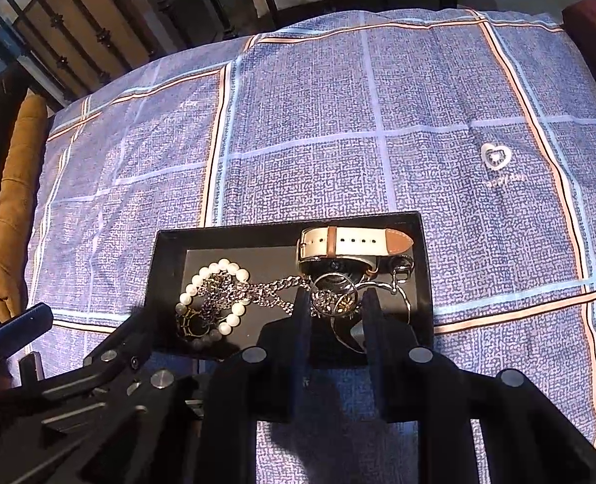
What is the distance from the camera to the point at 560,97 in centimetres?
19.6

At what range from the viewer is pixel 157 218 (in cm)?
28.5

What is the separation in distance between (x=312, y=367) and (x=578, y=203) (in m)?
0.249

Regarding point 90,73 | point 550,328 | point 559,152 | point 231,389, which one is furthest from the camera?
point 90,73

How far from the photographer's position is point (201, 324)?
0.777ft

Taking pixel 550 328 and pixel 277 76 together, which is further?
pixel 277 76

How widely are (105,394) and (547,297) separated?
25.5 cm

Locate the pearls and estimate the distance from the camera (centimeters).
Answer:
[197, 282], 24.7 centimeters

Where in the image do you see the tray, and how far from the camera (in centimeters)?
[286, 232], 21.8 centimeters

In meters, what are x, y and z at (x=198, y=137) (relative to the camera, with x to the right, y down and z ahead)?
(-0.111, -0.111, 0.307)

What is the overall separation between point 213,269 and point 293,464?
0.545 feet

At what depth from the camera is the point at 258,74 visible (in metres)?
0.313

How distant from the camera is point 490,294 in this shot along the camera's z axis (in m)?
0.182

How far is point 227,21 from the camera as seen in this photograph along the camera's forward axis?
0.530 metres

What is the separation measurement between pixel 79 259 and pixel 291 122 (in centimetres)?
29.1

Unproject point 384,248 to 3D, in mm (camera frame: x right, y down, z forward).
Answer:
(49, 4, 169)

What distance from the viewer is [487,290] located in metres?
0.185

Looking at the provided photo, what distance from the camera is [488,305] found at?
0.181 metres

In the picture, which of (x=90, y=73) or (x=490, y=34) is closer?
(x=490, y=34)
